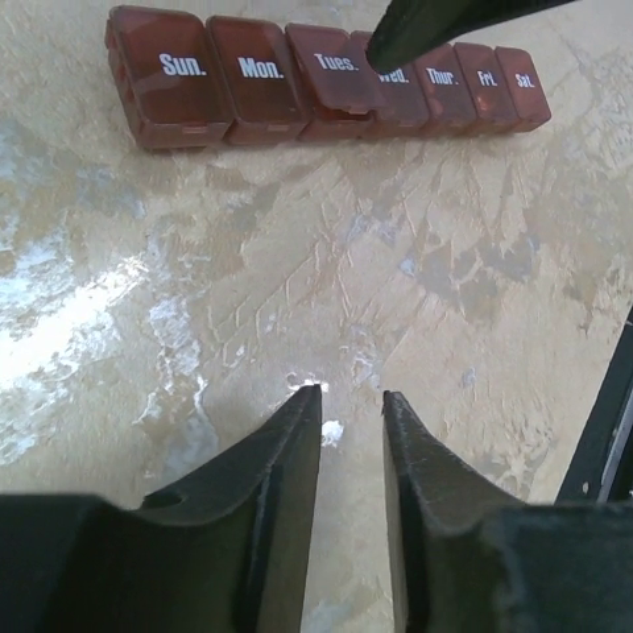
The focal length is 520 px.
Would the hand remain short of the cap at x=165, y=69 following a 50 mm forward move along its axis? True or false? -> True.
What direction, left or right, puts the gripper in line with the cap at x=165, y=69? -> left
